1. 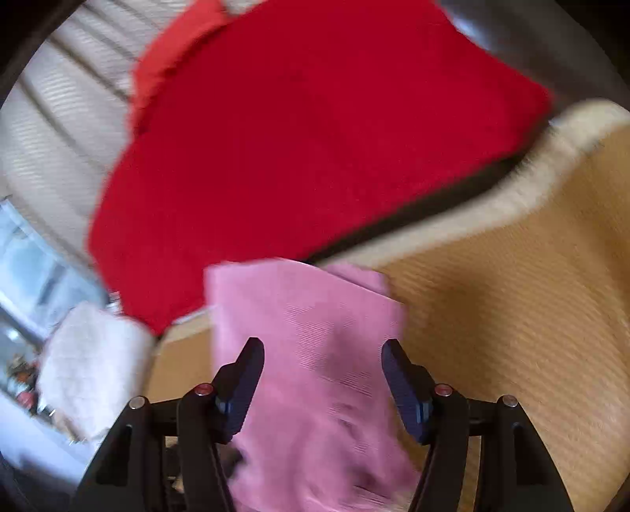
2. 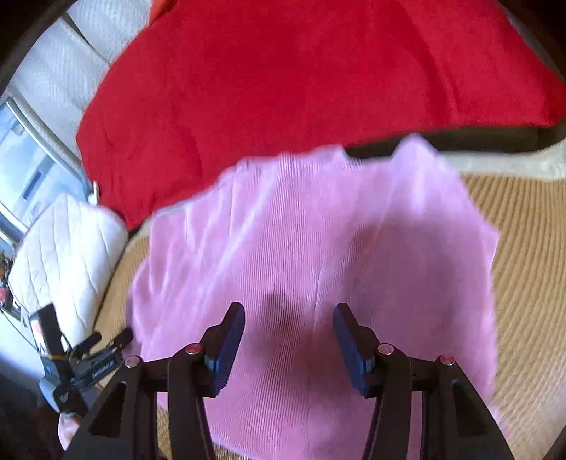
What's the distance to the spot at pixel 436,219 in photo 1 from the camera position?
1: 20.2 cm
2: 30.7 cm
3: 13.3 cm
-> 2
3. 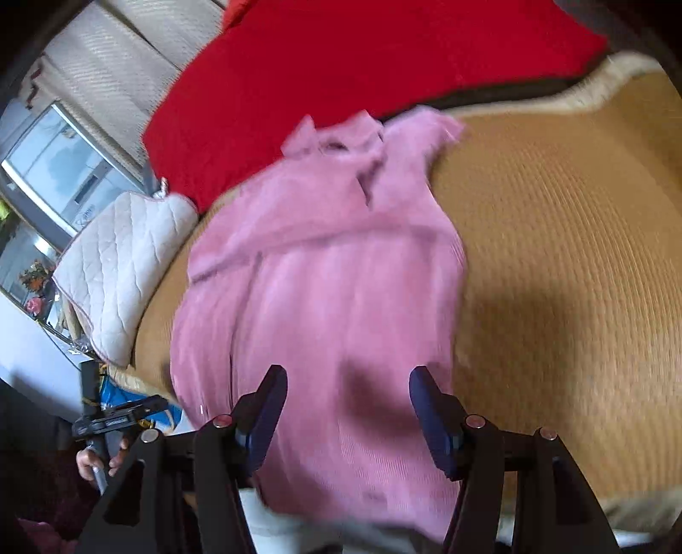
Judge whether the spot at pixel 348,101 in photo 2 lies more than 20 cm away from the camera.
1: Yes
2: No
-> 1
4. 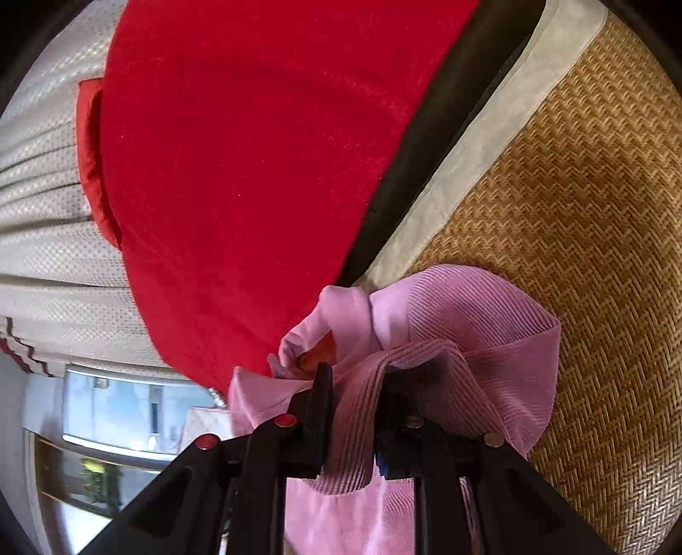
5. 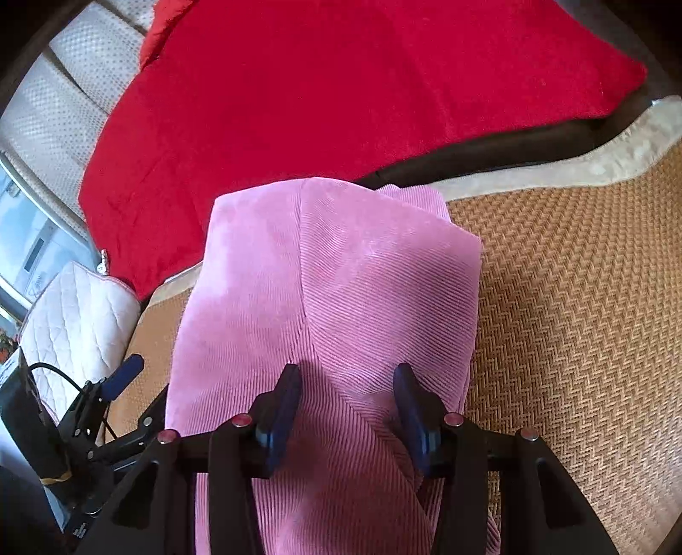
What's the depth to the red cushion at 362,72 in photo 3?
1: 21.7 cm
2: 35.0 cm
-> 2
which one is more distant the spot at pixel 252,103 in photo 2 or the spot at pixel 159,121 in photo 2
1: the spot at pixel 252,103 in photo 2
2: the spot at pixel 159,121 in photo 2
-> 2
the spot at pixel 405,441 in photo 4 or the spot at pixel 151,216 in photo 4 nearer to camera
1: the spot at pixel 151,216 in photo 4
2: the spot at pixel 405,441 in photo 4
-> 2
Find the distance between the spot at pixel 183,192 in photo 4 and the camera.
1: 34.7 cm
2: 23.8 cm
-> 1
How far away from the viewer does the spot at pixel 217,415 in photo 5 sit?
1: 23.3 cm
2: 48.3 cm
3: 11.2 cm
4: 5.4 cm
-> 3
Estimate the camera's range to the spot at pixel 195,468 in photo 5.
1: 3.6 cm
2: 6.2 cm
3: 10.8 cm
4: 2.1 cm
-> 2
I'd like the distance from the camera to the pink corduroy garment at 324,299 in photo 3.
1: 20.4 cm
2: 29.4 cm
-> 1
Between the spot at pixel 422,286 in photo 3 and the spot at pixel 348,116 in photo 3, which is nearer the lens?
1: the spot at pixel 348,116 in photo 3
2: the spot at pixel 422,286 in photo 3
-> 2
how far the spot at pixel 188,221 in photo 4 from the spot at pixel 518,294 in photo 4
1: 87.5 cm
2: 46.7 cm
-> 2
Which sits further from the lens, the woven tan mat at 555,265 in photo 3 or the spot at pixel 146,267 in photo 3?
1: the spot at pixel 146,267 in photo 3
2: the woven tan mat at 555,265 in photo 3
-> 1
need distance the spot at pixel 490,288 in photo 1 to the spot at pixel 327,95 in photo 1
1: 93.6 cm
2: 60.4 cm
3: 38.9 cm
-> 3
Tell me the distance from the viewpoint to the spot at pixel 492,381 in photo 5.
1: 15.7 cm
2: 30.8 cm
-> 1
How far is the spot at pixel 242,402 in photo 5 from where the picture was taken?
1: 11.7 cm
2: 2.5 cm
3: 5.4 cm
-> 1
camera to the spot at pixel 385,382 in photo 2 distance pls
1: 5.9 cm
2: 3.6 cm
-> 1
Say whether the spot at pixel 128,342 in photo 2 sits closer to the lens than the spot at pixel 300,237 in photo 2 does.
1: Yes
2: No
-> 2
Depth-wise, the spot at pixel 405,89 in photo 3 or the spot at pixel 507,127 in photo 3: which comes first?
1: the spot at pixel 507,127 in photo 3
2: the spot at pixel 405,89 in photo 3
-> 1
